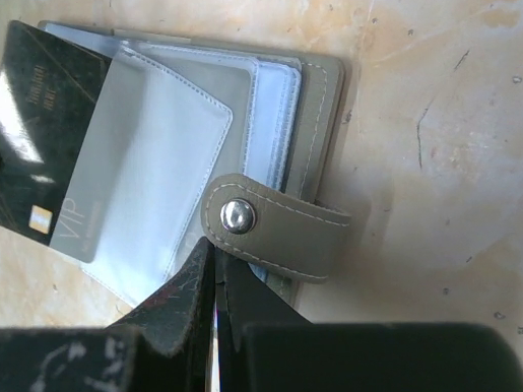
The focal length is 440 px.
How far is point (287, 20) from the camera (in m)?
0.137
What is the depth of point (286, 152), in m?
0.130
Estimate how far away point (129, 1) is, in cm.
18.3
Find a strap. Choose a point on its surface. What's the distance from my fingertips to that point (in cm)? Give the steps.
Where the fingertips would meet: pixel (219, 245), depth ≈ 14.9 cm
Strap: pixel (291, 243), depth ≈ 11.7 cm
Forward = object depth − fingertip depth = 11.7 − 14.9 = -3.2 cm
Right of the fingertips ≈ 2.0 cm
Down from the fingertips ≈ -0.5 cm
Distance = √(forward² + right² + down²) = √((-3.2)² + 2.0² + (-0.5)²) = 3.8 cm
